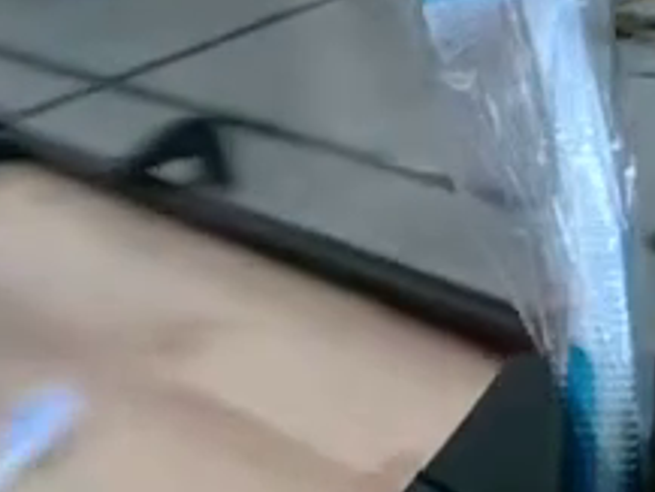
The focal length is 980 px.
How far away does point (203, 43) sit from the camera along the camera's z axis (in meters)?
3.810

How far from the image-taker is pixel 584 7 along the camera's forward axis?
97mm

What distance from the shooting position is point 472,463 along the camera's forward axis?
78mm

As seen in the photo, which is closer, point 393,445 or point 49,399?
point 393,445

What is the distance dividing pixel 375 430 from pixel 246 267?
0.166 metres

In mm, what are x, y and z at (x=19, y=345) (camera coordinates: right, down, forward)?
(-149, 49, 523)

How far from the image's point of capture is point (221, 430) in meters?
0.439

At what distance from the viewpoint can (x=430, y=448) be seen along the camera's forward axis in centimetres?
40.7

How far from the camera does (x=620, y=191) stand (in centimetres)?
9.5

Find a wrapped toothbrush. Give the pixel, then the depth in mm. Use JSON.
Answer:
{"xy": [511, 43], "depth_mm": 98}

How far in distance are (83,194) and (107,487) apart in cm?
29.1

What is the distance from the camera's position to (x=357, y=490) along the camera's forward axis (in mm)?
393

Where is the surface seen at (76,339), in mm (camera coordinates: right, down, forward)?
(-122, 47, 521)

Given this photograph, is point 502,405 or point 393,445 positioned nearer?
point 502,405

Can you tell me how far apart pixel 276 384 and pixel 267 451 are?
45 mm

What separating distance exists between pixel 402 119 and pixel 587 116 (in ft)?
9.477

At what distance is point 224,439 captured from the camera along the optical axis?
43.5cm
